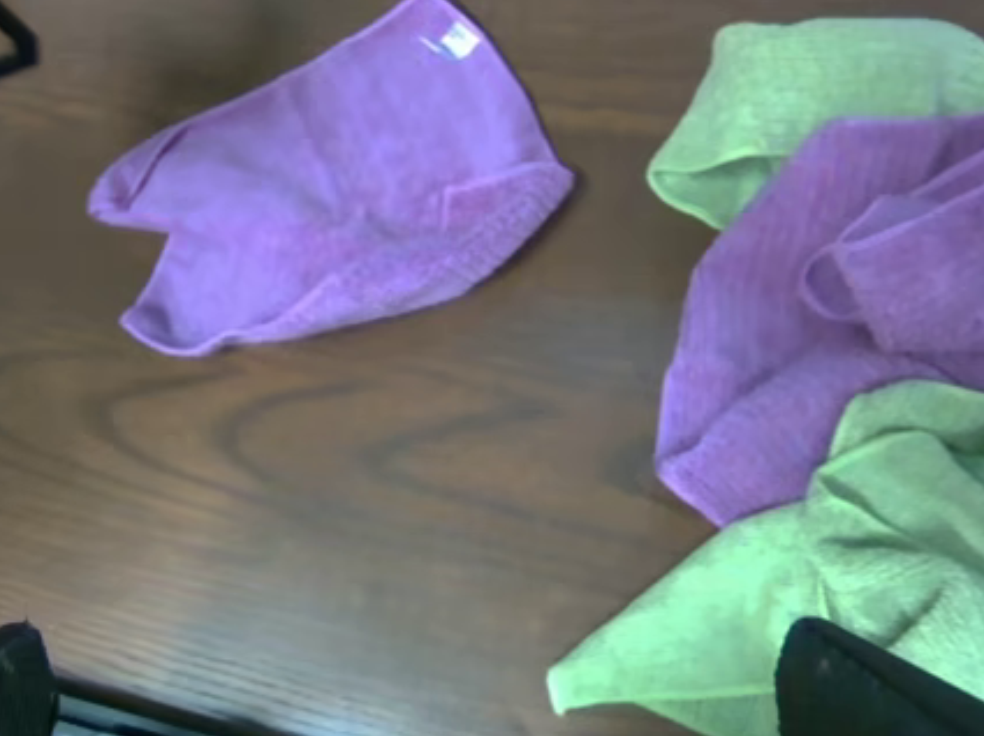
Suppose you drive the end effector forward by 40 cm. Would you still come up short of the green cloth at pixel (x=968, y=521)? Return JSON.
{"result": false}
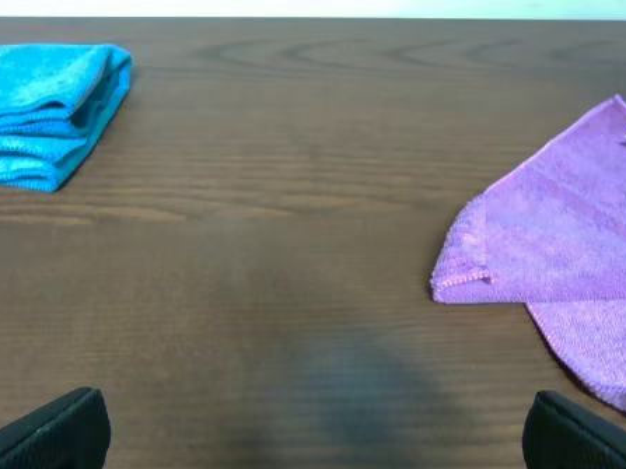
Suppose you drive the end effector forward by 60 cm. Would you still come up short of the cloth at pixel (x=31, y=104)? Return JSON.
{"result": false}
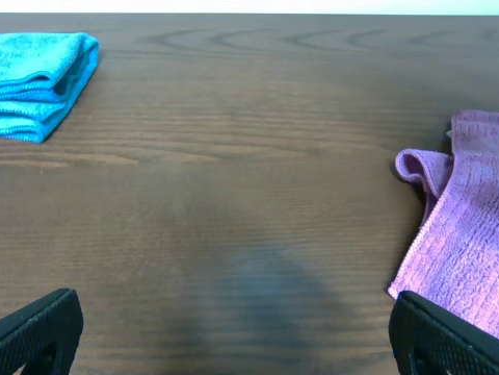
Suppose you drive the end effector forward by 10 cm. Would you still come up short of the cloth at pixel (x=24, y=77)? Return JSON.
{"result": true}
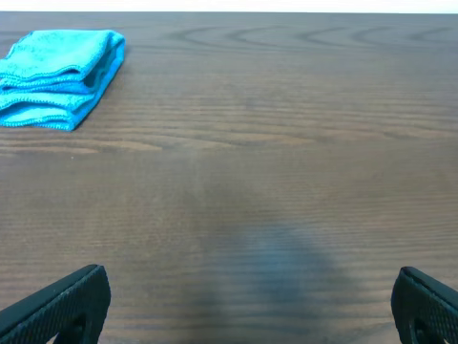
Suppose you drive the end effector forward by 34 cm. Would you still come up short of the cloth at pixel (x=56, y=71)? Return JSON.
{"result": false}
